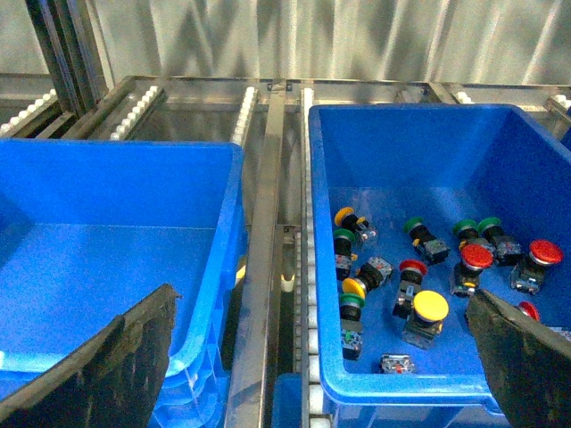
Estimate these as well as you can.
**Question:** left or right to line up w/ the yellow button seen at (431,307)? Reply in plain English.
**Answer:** To center on the yellow button seen at (431,307), the arm must translate right.

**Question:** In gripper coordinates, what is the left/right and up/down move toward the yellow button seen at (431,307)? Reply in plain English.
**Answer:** The in-plane displacement from the gripper axis to the yellow button seen at (431,307) amounts to 0.165 m to the right and 0.230 m down.

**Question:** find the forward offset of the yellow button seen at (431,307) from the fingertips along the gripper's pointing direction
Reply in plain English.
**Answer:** For the fingertips to be even with the yellow button seen at (431,307), the arm must advance 0.232 m.

